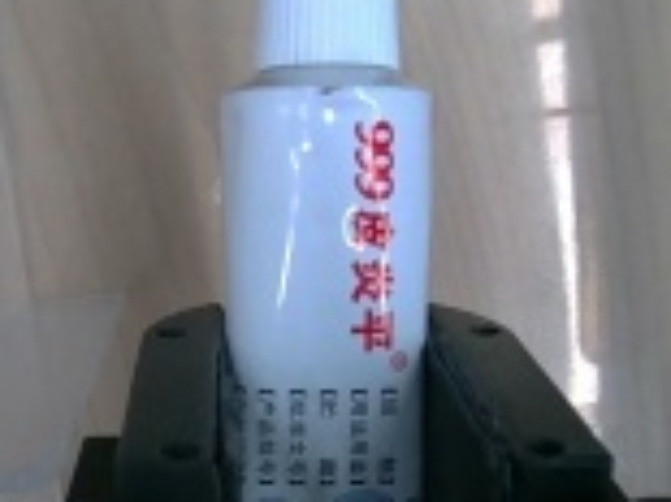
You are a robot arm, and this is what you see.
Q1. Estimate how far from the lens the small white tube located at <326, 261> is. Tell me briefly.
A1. Roughly 9.1 cm from the viewpoint.

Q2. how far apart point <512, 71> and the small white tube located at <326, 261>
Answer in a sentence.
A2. My estimate is 8.0 cm.

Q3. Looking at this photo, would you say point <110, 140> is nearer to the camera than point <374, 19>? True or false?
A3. false

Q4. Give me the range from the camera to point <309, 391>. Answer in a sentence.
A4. That's 9.1 cm.

